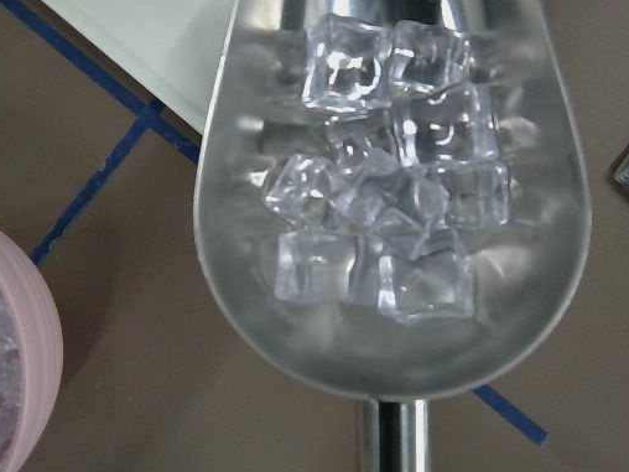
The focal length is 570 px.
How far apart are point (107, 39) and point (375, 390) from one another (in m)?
0.328

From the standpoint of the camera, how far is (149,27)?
0.370m

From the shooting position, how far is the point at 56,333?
13.17 inches

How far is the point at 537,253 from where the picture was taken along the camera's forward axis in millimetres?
155

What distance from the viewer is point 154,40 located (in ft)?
1.215

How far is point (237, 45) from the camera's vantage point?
175 millimetres

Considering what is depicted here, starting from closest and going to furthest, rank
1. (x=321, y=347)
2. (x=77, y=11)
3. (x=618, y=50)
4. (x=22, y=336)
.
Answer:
(x=321, y=347) → (x=22, y=336) → (x=618, y=50) → (x=77, y=11)

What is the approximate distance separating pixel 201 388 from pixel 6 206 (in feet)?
0.576

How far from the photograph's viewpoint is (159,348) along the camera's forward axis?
1.241 feet

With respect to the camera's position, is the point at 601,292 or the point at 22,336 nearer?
the point at 22,336

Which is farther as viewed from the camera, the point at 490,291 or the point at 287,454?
the point at 287,454

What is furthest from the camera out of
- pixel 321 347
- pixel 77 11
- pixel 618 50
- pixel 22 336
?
pixel 77 11

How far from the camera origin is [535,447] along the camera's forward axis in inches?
13.87

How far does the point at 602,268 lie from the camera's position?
0.344 m

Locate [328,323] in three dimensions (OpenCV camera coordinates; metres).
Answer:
(0.004, 0.022, 0.146)

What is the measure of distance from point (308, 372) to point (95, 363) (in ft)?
0.951

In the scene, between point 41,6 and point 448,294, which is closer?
point 448,294

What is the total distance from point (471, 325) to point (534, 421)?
0.811 ft

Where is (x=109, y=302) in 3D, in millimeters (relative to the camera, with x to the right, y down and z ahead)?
(-133, 43, 381)

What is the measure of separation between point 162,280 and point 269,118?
0.753 ft

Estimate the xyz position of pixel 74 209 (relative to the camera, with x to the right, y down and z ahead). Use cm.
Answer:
(-15.6, -1.7, 38.2)

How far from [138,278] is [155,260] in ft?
0.053

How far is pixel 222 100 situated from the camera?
170 millimetres
